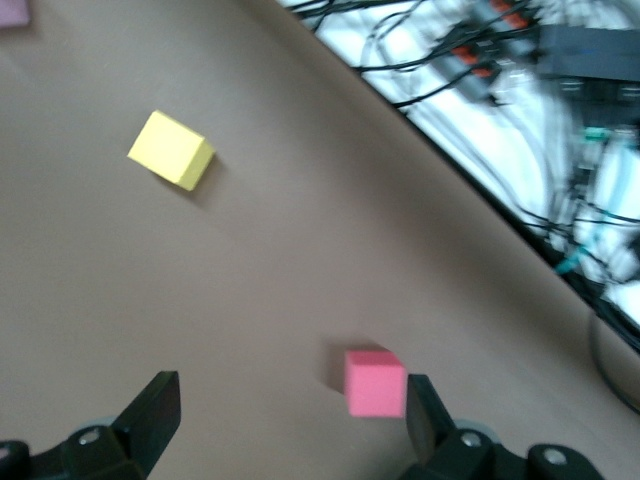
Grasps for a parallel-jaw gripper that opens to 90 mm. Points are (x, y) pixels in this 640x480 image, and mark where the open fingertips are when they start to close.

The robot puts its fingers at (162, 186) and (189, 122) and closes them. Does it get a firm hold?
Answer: Yes

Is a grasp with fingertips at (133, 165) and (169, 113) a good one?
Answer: Yes

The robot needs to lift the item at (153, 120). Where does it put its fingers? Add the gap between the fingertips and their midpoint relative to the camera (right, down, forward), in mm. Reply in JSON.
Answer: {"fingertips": [[156, 178], [192, 128]], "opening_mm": 74, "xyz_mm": [-178, -106, 464]}

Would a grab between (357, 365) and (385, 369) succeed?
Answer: No

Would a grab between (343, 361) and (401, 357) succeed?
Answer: Yes

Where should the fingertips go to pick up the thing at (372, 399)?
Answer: [[338, 380], [401, 380]]

